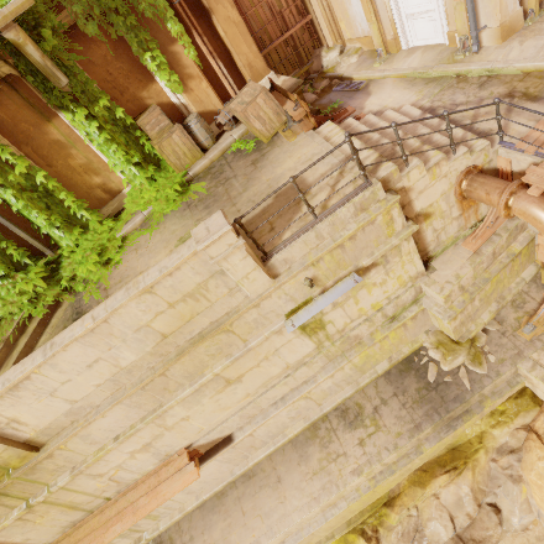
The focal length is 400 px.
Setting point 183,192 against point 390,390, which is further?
point 183,192

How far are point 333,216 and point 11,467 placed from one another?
7.19 m

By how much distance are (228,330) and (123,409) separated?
244cm

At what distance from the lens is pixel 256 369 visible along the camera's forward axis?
825cm

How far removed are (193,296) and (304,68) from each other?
9.43 meters

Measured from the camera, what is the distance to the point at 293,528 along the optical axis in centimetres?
871

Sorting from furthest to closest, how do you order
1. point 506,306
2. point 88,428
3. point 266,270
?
point 506,306
point 88,428
point 266,270

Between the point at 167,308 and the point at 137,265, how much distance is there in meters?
2.71

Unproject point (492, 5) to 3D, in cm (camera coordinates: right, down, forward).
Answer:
(498, -601, 839)

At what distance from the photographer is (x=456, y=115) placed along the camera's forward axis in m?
8.42

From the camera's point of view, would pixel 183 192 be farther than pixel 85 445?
Yes

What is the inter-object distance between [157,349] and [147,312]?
2.96 feet

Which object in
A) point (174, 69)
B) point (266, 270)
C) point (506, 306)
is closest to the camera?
point (266, 270)

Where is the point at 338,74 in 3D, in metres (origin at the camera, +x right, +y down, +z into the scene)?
(2.06, -6.08, 11.88)

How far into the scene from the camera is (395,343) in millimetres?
9140

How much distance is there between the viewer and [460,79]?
915cm

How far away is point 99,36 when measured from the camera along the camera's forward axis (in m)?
8.47

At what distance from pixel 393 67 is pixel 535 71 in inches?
147

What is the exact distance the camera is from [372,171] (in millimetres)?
6995

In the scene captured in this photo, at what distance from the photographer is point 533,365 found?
7.90m

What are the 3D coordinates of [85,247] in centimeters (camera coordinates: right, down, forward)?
(-451, -60, 1002)

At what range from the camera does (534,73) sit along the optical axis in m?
8.03

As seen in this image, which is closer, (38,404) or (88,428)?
(38,404)
